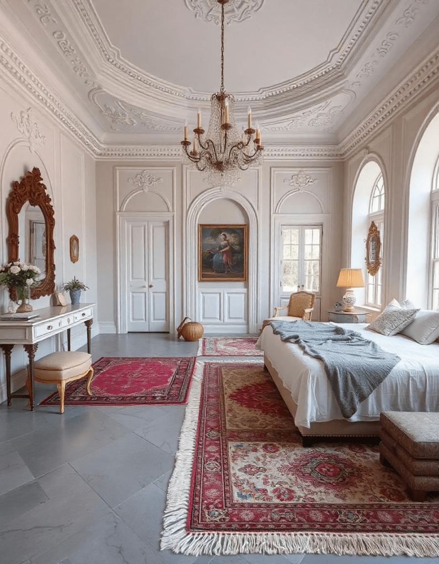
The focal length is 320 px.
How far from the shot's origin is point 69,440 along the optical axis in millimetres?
2654

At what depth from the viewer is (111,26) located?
3.79 meters

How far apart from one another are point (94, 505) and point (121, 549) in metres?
0.39

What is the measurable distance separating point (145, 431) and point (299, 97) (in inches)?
214

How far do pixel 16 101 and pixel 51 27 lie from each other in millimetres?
936

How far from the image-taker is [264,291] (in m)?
6.98

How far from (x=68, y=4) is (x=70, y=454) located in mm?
4317

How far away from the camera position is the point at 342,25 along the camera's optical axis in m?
3.78

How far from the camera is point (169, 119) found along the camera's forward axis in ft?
19.3

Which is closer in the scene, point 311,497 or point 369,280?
point 311,497

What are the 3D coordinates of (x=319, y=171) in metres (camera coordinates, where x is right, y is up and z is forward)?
(2.12, 2.37, 6.88)

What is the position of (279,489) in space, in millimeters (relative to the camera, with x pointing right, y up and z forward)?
(384, -1337, 2070)

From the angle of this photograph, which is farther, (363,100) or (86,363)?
(363,100)

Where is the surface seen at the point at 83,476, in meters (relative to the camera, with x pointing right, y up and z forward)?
(-0.92, -1.32, 2.19)

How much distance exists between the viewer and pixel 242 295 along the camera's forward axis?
23.1ft

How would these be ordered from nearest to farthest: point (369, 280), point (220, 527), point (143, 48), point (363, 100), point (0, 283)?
point (220, 527) → point (0, 283) → point (143, 48) → point (363, 100) → point (369, 280)

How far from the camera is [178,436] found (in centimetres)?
273

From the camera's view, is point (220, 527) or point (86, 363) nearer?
point (220, 527)

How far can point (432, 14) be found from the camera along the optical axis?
332 centimetres

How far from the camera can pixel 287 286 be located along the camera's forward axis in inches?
277

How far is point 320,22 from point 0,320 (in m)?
4.85

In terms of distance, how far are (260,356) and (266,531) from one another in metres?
3.45

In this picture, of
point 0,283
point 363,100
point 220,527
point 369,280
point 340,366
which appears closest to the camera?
point 220,527
